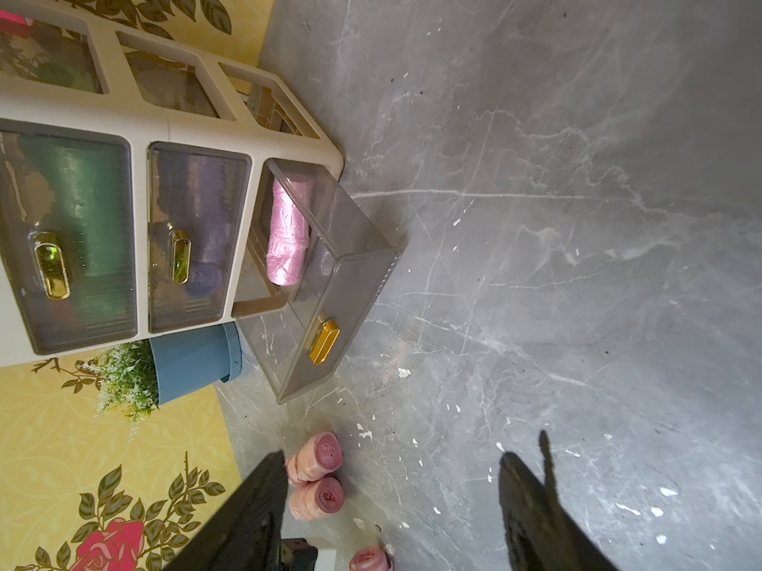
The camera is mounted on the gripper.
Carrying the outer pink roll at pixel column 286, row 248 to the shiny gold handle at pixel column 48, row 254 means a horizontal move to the left in the frame.
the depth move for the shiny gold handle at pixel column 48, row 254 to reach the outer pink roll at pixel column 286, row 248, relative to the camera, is farther
